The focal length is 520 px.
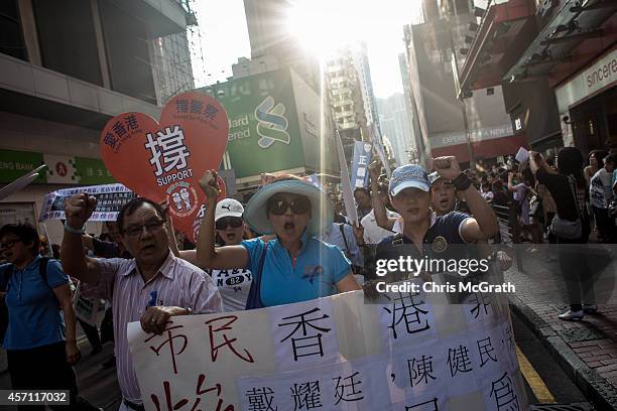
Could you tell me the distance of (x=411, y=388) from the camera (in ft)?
7.82

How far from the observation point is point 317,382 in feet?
7.83

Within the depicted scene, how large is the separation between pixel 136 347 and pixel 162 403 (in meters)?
0.29

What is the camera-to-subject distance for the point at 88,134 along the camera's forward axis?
16.2m

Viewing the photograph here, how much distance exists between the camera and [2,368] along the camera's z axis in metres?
7.36

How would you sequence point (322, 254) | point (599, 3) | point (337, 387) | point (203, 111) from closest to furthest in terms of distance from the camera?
point (337, 387)
point (322, 254)
point (203, 111)
point (599, 3)

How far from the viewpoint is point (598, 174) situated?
872 centimetres

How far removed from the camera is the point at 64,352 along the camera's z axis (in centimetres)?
421

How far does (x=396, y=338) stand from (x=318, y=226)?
2.77 feet

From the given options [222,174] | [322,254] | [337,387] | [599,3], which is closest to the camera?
[337,387]

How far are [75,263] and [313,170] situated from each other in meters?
47.2

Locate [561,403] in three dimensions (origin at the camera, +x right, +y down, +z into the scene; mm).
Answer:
(1754, 1376, 3590)

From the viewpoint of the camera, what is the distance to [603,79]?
37.4 ft

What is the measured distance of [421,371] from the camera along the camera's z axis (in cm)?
242

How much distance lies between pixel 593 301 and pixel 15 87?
12.0 meters

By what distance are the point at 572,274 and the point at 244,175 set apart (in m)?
40.5

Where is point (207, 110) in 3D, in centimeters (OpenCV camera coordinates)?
(-100, -94, 511)

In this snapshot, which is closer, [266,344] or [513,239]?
[266,344]

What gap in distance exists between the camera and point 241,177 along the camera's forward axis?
148ft

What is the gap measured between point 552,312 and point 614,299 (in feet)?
2.14

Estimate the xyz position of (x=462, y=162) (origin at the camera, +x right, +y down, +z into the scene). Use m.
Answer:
(14.44, -4.02, 48.53)

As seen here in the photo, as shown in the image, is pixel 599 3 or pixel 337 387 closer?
pixel 337 387

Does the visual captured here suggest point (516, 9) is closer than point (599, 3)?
No
